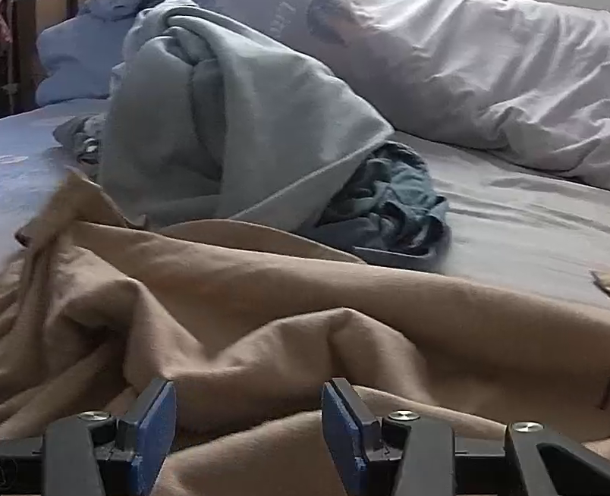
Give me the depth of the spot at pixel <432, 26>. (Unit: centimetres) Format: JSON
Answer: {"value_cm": 81.3}
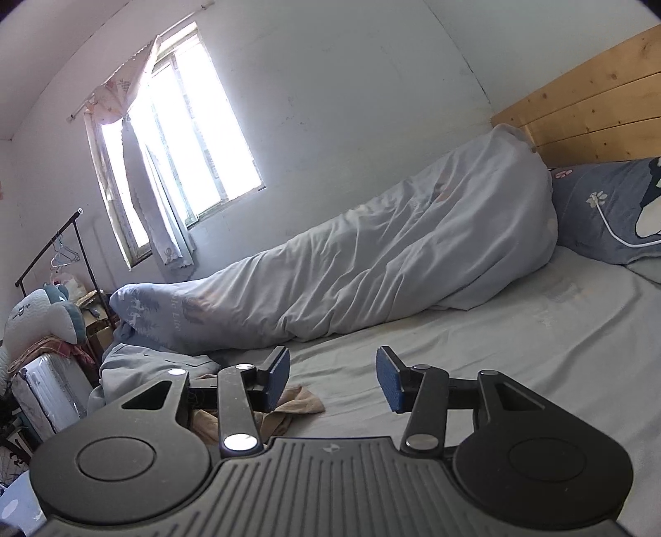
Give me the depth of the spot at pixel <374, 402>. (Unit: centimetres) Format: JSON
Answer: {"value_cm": 39.5}
